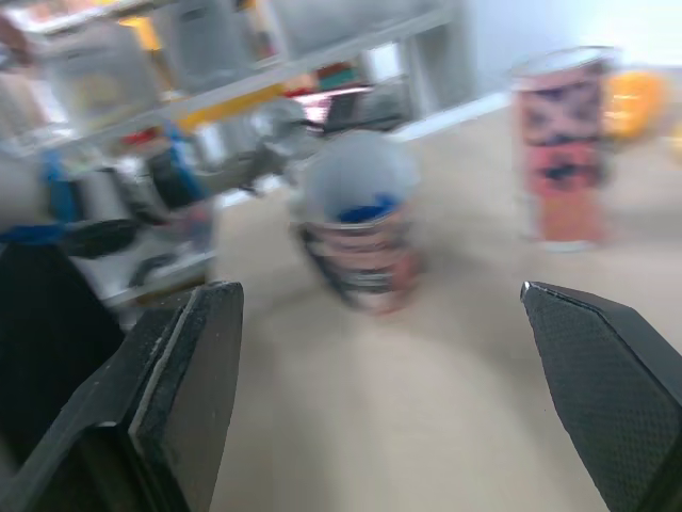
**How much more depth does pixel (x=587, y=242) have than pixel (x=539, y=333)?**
Pixel (x=587, y=242) sits 23.8 cm further back.

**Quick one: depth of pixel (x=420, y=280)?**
Roughly 35.4 cm.

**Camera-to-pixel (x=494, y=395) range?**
23.9 cm from the camera.

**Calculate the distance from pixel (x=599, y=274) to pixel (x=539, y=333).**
Somewhere around 24.7 cm.

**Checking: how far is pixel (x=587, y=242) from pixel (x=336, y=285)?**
roughly 20.6 cm

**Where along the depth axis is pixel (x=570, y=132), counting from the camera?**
Close to 30.4 cm.

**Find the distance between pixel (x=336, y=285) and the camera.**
33.8 cm, roughly.

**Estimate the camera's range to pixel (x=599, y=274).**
Pixel (x=599, y=274) sits about 30.0 cm away.

